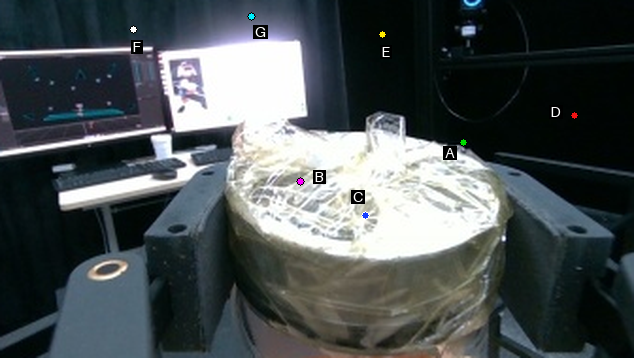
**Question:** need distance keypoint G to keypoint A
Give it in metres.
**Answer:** 1.32 meters

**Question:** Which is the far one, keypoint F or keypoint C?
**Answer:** keypoint F

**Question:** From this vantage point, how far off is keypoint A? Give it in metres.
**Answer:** 1.42 meters

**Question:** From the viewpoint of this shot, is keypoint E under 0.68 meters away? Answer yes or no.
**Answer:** no

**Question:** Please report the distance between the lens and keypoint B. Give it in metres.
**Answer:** 0.08 meters

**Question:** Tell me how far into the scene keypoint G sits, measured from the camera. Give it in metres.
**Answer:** 2.13 meters

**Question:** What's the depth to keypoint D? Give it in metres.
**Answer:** 1.12 meters

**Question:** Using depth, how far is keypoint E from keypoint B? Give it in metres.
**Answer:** 1.51 meters

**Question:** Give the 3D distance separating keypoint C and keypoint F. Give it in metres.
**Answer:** 2.14 meters

